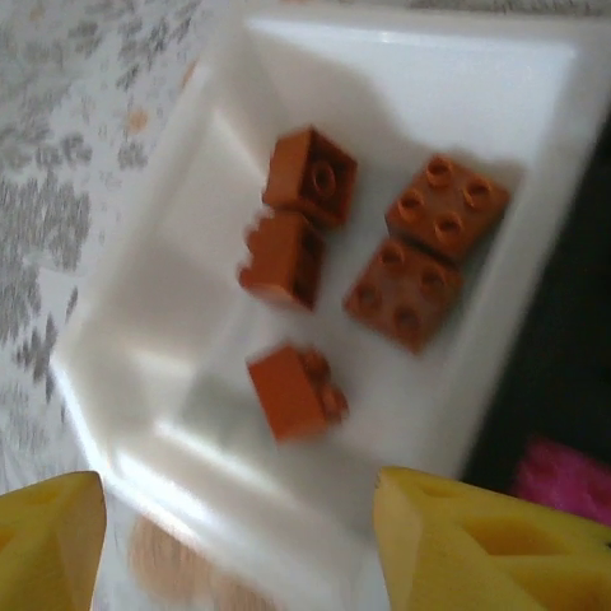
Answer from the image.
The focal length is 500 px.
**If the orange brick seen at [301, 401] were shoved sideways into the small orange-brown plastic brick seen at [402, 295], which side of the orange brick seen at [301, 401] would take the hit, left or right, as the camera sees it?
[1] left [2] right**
2

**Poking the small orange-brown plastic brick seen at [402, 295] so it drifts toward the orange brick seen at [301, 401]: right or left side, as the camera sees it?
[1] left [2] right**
2

